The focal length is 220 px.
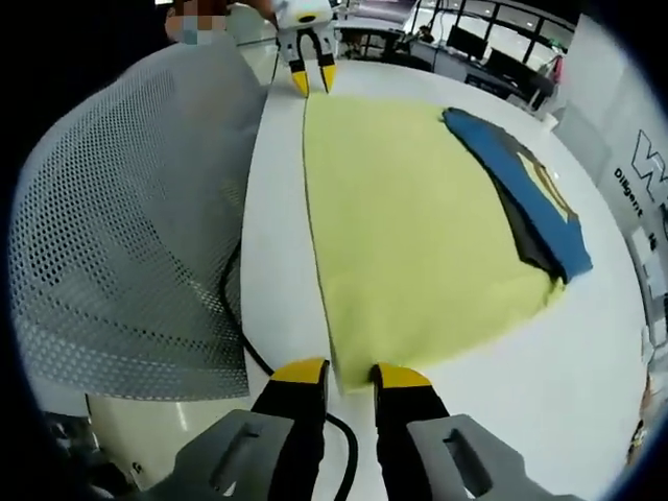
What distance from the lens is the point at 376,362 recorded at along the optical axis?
122 millimetres

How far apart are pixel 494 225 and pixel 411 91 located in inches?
13.34

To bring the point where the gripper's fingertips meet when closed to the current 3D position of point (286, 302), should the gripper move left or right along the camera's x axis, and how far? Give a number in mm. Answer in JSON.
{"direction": "left", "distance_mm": 49}

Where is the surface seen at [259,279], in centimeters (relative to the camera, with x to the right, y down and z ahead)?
(-5.9, 1.2, 14.0)

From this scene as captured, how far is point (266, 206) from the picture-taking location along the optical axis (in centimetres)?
16.8

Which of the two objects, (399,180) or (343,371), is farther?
(399,180)

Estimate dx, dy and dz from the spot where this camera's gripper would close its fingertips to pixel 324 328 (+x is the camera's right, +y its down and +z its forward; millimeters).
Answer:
(-25, -15, 2)

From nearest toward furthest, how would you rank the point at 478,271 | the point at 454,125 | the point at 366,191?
the point at 478,271 → the point at 366,191 → the point at 454,125

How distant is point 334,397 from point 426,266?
0.353 feet

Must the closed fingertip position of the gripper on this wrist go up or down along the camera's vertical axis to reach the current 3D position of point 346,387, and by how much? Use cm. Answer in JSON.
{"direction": "down", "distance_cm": 1.8}

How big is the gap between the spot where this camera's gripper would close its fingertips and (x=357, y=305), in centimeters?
2.9

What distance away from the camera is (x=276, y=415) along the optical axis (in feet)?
0.203

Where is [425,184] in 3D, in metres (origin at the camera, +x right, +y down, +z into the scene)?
(0.075, -0.074, 0.194)

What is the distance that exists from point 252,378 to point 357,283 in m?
0.091

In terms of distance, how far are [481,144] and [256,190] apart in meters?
0.306

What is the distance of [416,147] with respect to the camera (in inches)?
8.79

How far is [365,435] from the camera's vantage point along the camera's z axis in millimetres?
100

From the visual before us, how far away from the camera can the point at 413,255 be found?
0.515ft

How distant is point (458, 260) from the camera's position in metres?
0.159

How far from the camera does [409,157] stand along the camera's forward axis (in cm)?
21.2

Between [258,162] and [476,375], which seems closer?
[476,375]

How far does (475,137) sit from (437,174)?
0.473 ft

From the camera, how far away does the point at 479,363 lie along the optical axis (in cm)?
12.4

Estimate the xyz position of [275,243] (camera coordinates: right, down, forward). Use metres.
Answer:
(-0.052, -0.012, 0.153)

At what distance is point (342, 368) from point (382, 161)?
0.187 m

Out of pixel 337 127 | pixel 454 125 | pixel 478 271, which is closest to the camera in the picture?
pixel 478 271

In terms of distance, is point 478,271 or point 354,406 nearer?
point 354,406
